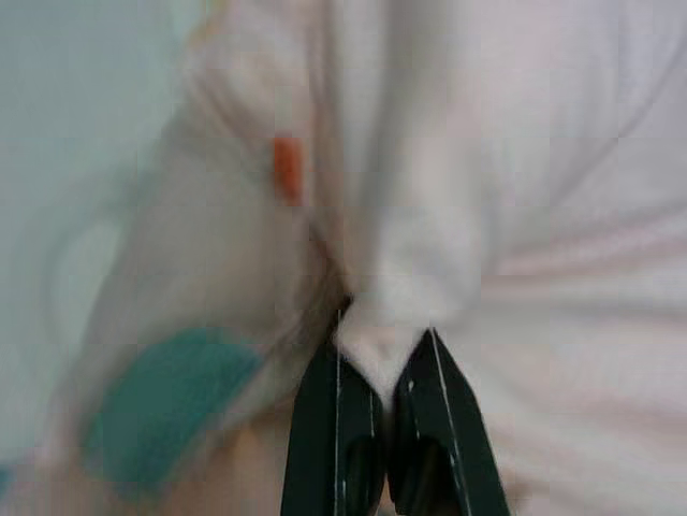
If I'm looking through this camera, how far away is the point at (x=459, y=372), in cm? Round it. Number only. 8
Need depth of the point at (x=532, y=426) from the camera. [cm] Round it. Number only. 11
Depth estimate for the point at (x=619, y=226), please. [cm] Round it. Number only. 11
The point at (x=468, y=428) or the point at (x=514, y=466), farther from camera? point at (x=514, y=466)
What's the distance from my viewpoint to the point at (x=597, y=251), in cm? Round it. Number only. 11
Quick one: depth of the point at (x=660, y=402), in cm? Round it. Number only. 11
